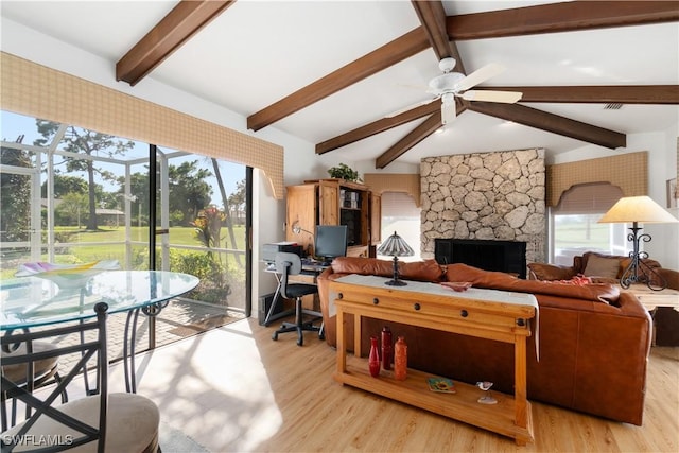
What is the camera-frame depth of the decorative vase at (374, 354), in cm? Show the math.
Opposite edges: (374, 337), (374, 377)
Real size across the view ≈ 29.3 cm
Size in pixels = 377 - 337 = 40 px
Focal length ≈ 300 px
Depth = focal length × real size / size in pixels = 300 × 29.3 / 40 = 219.8 cm
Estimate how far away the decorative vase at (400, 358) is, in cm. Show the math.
Opposite edges: (400, 336), (400, 380)
Real size across the view ≈ 30.7 cm
Size in pixels = 380 - 336 = 44 px
Depth = focal length × real size / size in pixels = 300 × 30.7 / 44 = 209.3 cm
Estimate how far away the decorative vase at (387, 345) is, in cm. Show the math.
Opposite edges: (386, 326), (388, 370)
Real size across the view ≈ 33.5 cm
Size in pixels = √((388 - 386)² + (370 - 326)²) = 44 px
Depth = focal length × real size / size in pixels = 300 × 33.5 / 44 = 228.4 cm
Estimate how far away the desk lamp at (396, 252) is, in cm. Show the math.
Opposite edges: (391, 234), (404, 286)
Real size across the view ≈ 38.0 cm
Size in pixels = √((404 - 391)² + (286 - 234)²) = 54 px
Depth = focal length × real size / size in pixels = 300 × 38.0 / 54 = 211.1 cm
